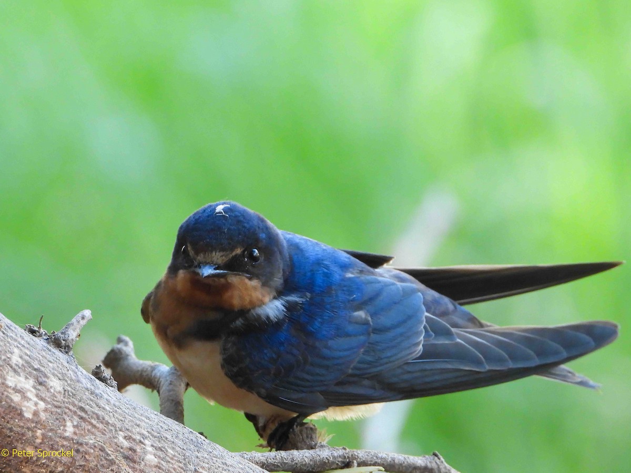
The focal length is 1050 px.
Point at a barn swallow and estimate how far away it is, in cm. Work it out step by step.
Location: (342, 322)
Endpoints: (141, 311), (611, 341)
Span in the image = sqrt((611 - 141)**2 + (341 - 311)**2) = 471 px
True span ~ 13.0 cm
Depth = focal length * true span / span in the image = 1050 * 13.0 / 471 = 29.0 cm
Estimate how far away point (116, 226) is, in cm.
36.6
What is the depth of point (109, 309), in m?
0.365
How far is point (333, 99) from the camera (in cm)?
40.6
